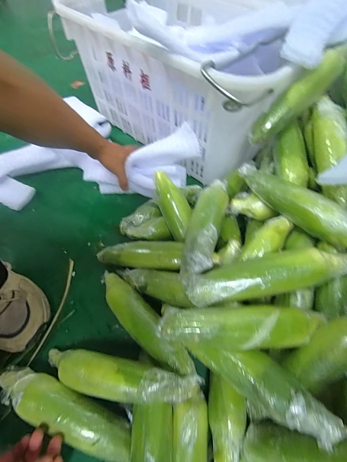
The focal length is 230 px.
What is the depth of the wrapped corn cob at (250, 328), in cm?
31.4
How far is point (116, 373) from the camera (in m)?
0.32
